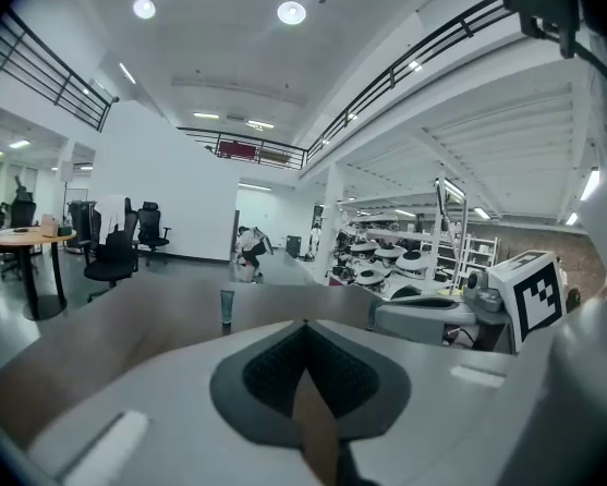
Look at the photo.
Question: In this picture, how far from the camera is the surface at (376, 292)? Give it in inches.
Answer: 78.4 in

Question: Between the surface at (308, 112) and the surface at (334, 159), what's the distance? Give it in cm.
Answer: 402.0 cm

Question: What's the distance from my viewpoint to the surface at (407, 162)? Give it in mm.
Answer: 2690 mm

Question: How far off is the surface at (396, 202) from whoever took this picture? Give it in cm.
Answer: 194.5 cm

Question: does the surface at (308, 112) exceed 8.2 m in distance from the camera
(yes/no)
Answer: No

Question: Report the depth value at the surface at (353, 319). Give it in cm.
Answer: 56.0 cm

